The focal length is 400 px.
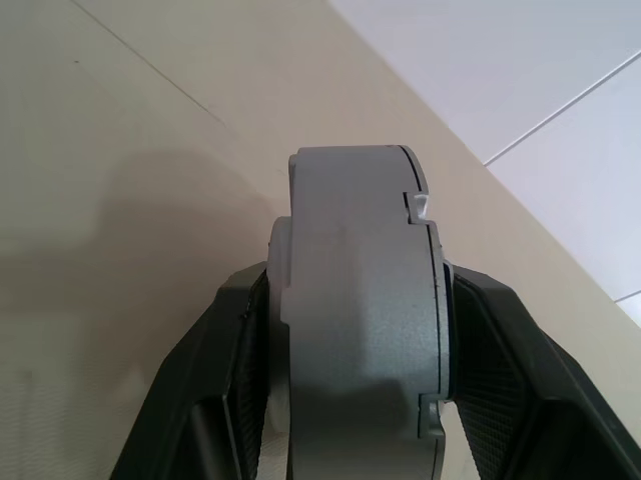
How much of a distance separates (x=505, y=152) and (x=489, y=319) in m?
0.556

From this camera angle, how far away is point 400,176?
3.51 inches

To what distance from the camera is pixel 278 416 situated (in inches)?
3.08

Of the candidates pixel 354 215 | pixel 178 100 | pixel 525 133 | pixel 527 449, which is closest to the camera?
pixel 527 449

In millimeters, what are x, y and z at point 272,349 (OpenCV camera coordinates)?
(-9, 21, 76)

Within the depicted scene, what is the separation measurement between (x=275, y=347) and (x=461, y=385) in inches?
1.48

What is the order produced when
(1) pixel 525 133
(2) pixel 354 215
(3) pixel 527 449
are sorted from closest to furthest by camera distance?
(3) pixel 527 449
(2) pixel 354 215
(1) pixel 525 133

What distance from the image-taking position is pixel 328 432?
6.8cm

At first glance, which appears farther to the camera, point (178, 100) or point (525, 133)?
point (525, 133)

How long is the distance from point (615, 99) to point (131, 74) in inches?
22.33

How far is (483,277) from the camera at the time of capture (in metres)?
0.079

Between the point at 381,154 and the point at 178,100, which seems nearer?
the point at 381,154

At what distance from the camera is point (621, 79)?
475 mm

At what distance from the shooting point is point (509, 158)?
55.7cm

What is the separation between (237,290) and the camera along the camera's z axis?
0.076 m

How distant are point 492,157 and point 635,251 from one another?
29.6cm

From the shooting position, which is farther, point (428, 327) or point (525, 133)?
point (525, 133)

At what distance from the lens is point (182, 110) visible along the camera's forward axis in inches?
6.76

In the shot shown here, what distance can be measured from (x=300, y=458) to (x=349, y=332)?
0.024m

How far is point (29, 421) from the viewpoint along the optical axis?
8.4 centimetres

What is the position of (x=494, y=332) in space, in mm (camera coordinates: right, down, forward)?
(29, 15, 66)

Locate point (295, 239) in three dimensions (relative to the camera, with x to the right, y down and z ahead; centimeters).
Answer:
(-0.5, 0.0, 7.8)
